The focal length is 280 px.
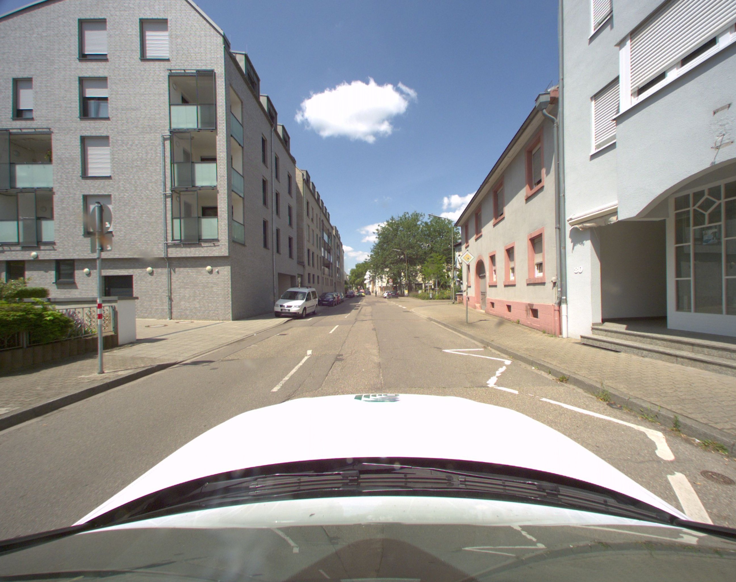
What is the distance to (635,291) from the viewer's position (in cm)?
750

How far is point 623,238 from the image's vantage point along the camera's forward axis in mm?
7432

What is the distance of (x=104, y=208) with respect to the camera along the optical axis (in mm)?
5308

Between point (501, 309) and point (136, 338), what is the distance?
13929mm

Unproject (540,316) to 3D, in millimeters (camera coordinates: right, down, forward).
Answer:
(5297, 855, 8702)

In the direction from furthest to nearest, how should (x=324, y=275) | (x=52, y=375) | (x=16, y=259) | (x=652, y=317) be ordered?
(x=324, y=275) → (x=16, y=259) → (x=652, y=317) → (x=52, y=375)

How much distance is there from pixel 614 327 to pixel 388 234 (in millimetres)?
50523

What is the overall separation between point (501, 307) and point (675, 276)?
693 cm

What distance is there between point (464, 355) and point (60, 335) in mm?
9284

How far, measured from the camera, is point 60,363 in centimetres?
596

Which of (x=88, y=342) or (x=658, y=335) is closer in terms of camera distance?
(x=658, y=335)

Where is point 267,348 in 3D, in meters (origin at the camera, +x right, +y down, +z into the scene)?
(-3.05, 1.68, 7.99)

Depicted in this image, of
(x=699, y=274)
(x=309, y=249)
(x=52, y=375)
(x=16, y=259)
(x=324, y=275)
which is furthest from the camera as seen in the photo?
(x=324, y=275)

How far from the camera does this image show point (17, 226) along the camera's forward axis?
1375cm

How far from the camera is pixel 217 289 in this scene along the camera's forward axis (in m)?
14.0

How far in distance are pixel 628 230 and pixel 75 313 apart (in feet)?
48.3

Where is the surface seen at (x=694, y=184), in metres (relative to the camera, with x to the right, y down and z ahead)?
(5.47, -1.76, 4.69)

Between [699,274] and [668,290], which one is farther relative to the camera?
[668,290]

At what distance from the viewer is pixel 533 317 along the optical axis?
31.3 ft

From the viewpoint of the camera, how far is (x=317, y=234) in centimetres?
3861

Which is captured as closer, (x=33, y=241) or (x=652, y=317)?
(x=652, y=317)

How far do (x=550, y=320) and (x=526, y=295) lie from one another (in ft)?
6.50

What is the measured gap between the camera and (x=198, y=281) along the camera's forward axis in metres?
14.0
